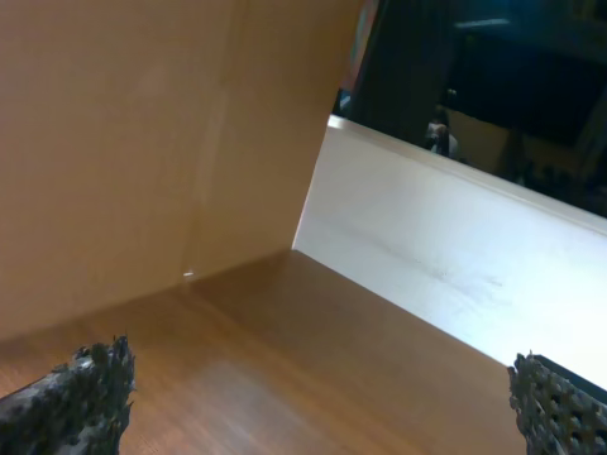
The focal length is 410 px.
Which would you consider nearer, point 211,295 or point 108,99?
point 108,99

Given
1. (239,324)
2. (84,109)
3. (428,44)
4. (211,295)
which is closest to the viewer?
(84,109)

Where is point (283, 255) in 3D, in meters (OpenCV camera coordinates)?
(-0.051, 0.077, 1.116)

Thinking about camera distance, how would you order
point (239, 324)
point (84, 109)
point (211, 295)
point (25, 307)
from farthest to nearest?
point (211, 295), point (239, 324), point (25, 307), point (84, 109)

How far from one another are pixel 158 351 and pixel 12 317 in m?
0.197

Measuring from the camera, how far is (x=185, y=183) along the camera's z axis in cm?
74.4

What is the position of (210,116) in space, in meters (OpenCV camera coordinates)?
(-0.161, -0.193, 0.728)

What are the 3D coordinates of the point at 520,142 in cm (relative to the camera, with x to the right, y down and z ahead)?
(51.2, -20.2, 93.4)

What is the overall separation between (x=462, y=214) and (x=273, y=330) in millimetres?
504

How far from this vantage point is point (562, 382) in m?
0.081

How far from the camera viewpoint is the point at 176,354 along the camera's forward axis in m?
0.650

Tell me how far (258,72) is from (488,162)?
0.582 metres

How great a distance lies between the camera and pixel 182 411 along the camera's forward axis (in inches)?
21.83

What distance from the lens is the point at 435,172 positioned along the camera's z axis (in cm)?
95.5

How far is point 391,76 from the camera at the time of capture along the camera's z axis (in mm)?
1070

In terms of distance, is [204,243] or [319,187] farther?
[319,187]

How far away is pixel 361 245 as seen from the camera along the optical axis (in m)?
1.082

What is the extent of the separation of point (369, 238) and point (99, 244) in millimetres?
641

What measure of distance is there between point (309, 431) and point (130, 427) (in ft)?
0.770

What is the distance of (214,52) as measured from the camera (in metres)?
0.679

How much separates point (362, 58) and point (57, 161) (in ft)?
2.645

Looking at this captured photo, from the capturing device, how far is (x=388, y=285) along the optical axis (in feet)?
3.456

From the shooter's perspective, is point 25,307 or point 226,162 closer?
point 25,307
